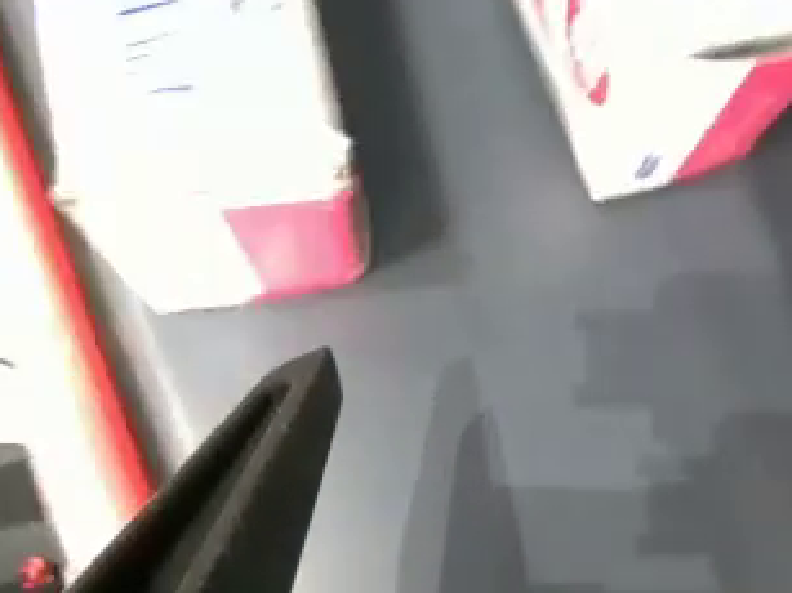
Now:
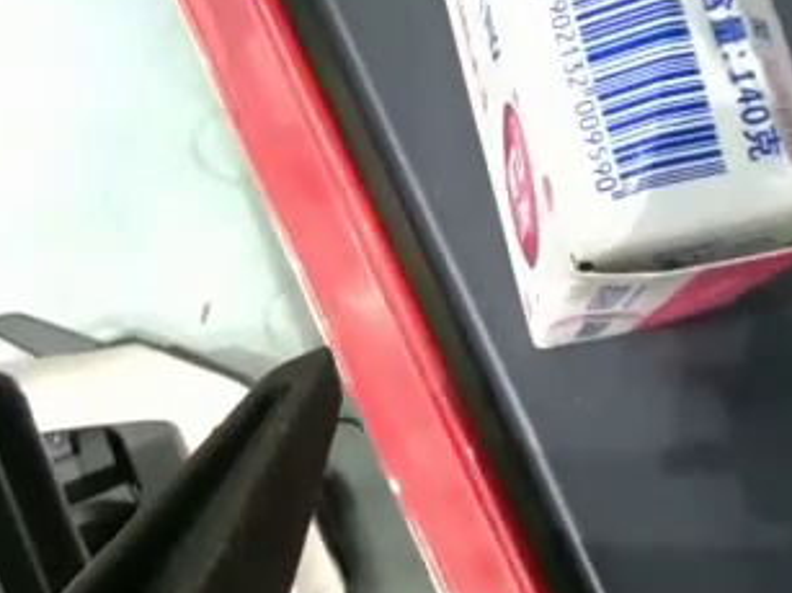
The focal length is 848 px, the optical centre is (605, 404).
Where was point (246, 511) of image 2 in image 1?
on the gripper
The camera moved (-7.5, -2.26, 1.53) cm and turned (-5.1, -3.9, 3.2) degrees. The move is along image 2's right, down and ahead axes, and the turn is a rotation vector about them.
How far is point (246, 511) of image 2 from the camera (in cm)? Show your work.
In image 1: it moves with the camera, so can't triangulate
Depth ≈ 9.0 cm
